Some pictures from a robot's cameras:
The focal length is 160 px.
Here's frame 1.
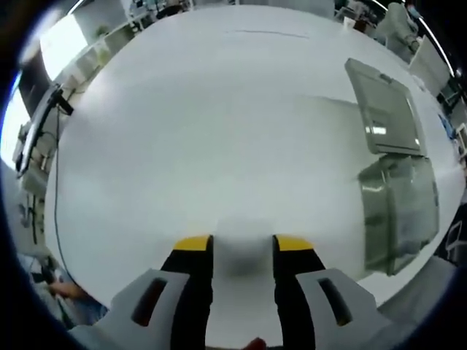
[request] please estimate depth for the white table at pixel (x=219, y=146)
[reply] 15.5 cm.
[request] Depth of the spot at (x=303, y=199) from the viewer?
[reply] 13.3 cm.
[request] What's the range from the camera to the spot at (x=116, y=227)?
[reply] 12.5 cm.
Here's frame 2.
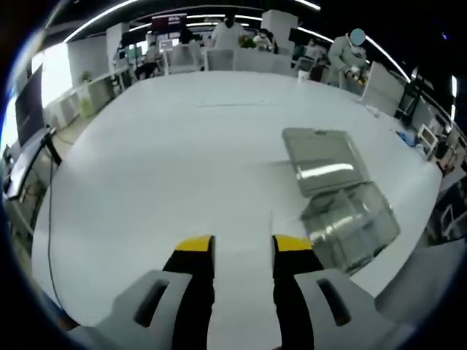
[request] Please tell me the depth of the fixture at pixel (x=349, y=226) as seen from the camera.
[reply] 16.4 cm.
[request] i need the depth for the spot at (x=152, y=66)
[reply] 301.4 cm.
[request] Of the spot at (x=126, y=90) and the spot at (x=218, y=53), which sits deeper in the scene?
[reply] The spot at (x=218, y=53).
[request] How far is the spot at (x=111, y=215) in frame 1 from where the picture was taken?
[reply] 13.0 cm.
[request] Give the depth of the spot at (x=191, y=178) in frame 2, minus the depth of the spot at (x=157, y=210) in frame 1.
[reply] 11.6 cm.
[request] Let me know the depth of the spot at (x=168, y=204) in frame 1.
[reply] 13.5 cm.
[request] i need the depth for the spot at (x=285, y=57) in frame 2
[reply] 89.9 cm.
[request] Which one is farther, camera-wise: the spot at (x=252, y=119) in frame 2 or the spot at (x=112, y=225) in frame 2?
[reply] The spot at (x=252, y=119) in frame 2.
